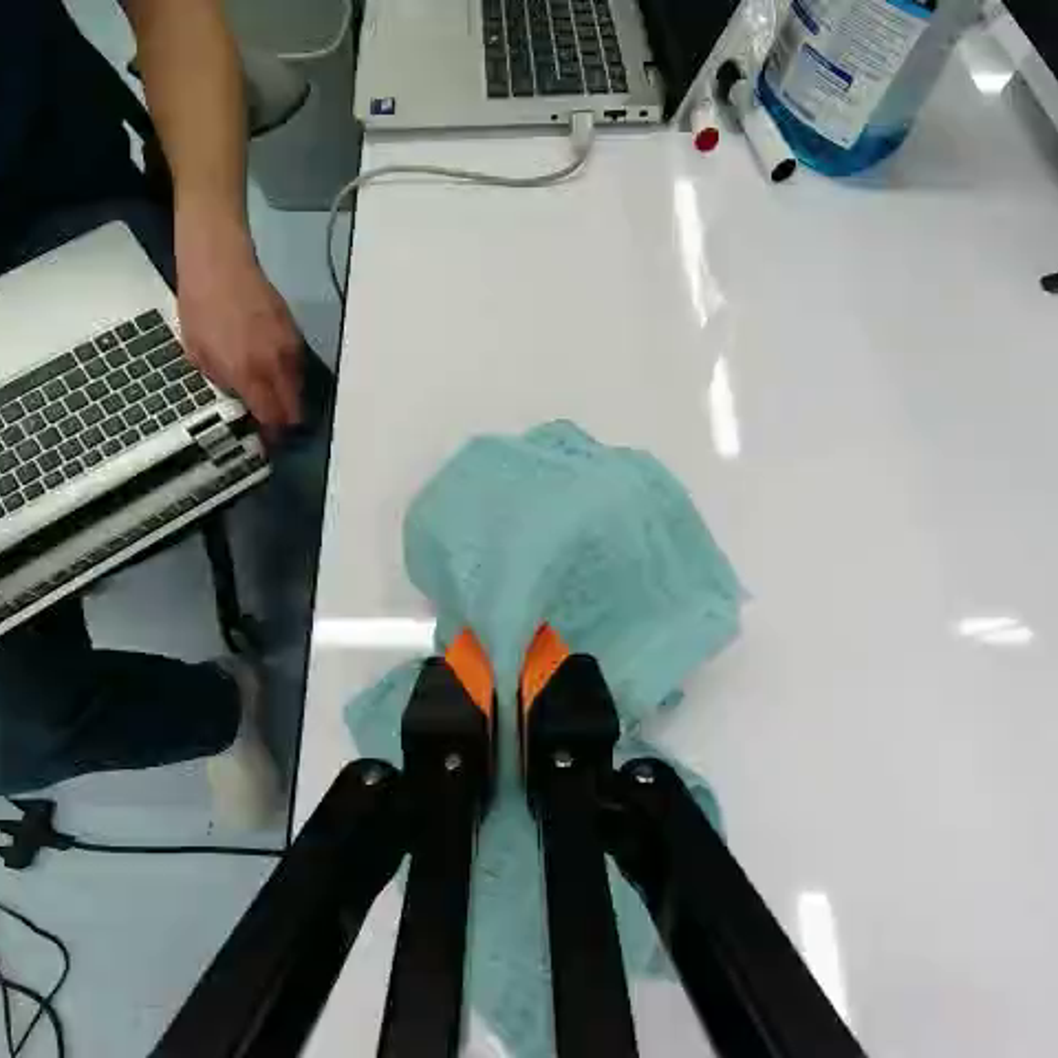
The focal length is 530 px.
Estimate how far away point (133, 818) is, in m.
0.910
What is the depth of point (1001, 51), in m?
0.425
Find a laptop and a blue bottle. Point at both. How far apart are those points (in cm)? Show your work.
Laptop: at (444, 65), depth ≈ 39.0 cm
Blue bottle: at (849, 71), depth ≈ 31.1 cm
Gap in the image plane ≈ 26.6 cm
Depth gap = 39.0 - 31.1 = 7.9 cm
Distance = √(gap in the image plane² + depth gap²) = √(26.6² + 7.9²) = 27.7 cm
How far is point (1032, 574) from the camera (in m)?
0.261
